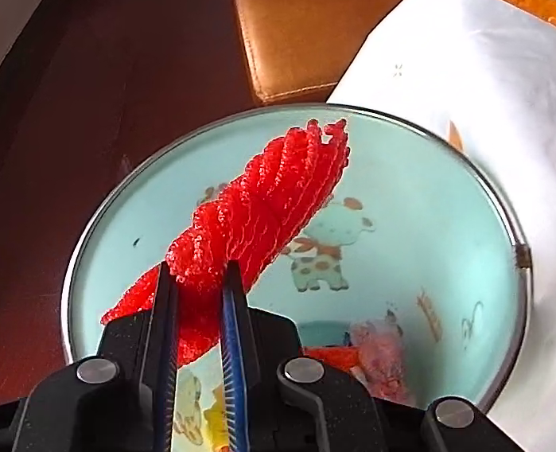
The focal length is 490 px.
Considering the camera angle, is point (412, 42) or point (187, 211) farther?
point (412, 42)

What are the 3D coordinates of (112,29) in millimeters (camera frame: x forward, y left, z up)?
(1738, 639, 766)

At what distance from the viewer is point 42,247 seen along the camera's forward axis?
1.091m

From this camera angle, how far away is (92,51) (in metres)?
1.656

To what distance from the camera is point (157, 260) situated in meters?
0.306

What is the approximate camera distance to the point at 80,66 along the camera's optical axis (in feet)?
5.275

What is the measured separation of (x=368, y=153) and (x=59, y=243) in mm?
994

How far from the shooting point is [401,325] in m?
0.381

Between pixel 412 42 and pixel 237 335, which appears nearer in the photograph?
pixel 237 335

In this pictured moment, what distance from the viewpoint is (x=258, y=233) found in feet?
0.462

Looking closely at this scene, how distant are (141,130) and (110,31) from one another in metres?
0.692

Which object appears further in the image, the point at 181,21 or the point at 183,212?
the point at 181,21

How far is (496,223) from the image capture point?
0.218 meters

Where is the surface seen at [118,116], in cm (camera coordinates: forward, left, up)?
(138.0, 47.1, 32.2)

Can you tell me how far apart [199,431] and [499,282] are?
0.220 metres

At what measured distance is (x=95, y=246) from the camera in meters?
0.251
